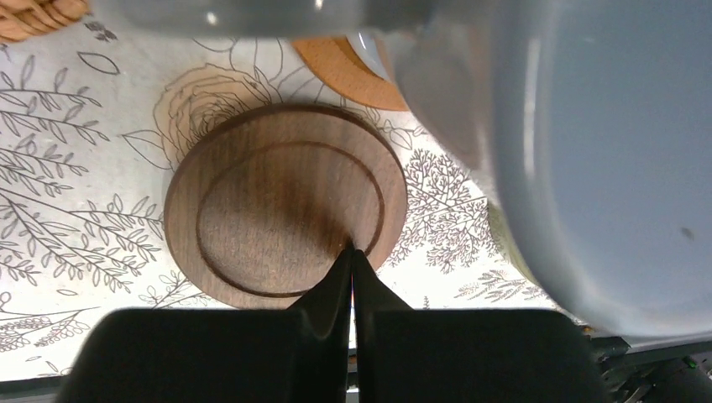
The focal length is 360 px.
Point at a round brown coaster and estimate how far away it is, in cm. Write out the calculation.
Position in the image: (288, 188)
Opposite edges: (170, 250), (393, 155)
Size in the image = √((393 - 170)² + (250 - 155)²) = 242 px
Actual size ≈ 8.6 cm
Distance from the camera = focal length × actual size / size in the image = 360 × 8.6 / 242 = 12.8 cm
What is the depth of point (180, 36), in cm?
10.0
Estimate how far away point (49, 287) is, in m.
0.126
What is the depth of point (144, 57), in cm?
10.0
